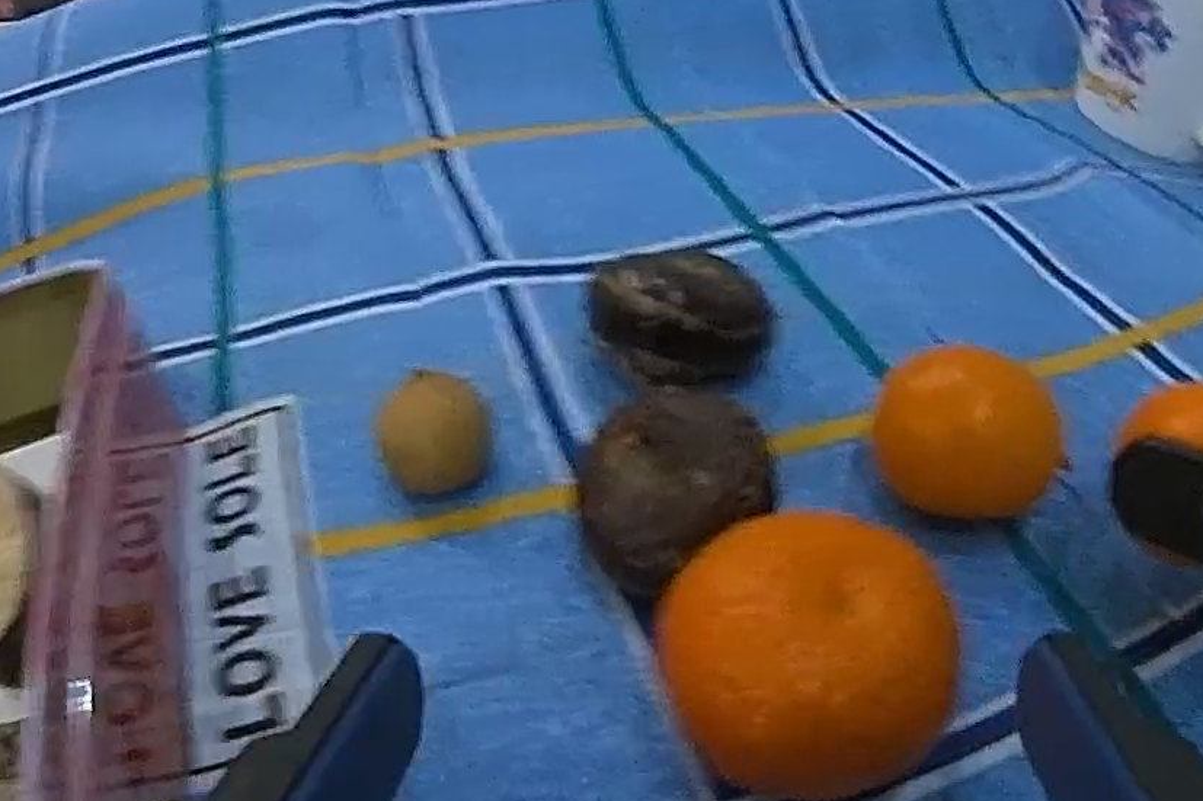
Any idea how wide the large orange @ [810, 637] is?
Roughly 4.4 centimeters.
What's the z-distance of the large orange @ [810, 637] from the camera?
The depth is 12.1 centimeters.
